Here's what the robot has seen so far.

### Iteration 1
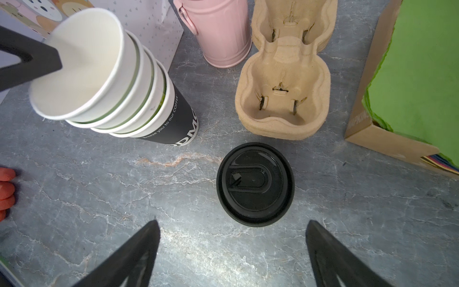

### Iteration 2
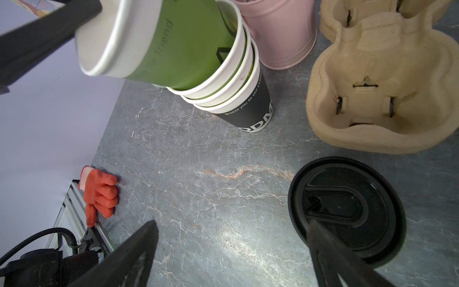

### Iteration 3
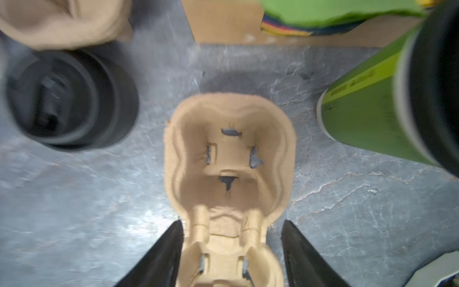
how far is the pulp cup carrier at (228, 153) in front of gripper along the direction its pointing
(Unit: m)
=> roughly 0.085 meters
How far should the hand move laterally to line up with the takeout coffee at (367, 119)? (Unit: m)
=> right: 0.088 meters
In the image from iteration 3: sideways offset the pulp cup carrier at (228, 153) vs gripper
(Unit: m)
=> left: 0.002 meters
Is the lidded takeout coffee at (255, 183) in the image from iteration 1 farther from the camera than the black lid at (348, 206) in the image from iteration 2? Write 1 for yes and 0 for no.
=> 1
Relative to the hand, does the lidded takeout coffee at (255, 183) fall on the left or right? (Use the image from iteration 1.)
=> right
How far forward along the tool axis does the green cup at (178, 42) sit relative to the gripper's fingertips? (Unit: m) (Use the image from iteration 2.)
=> roughly 0.047 meters
